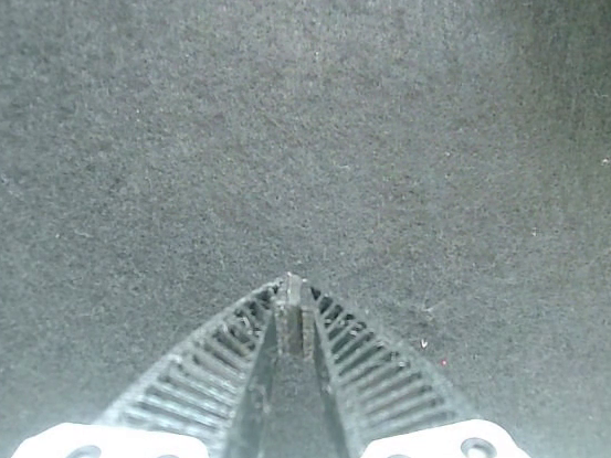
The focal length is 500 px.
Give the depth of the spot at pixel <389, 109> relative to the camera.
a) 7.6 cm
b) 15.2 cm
b)
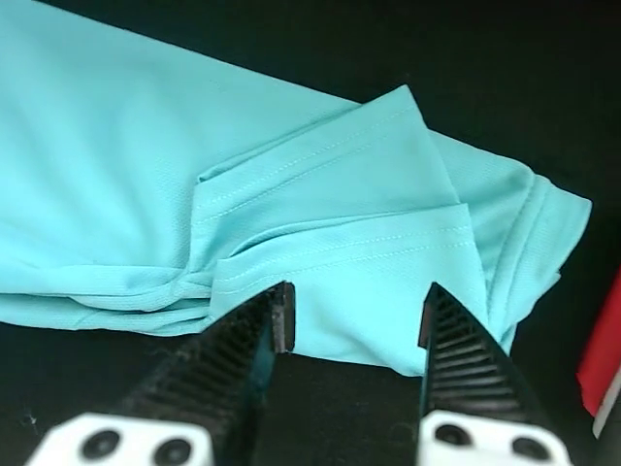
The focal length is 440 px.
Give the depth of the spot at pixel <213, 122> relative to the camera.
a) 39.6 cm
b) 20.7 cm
b)
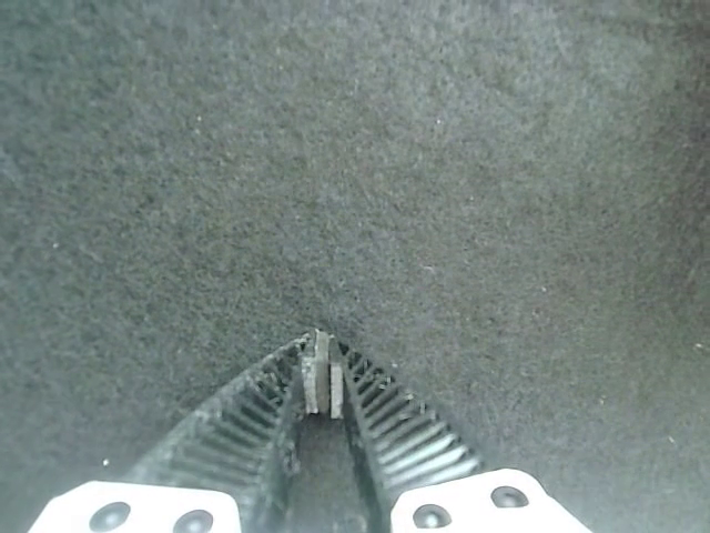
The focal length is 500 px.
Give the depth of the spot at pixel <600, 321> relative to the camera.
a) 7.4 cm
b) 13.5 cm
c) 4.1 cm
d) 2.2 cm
b)
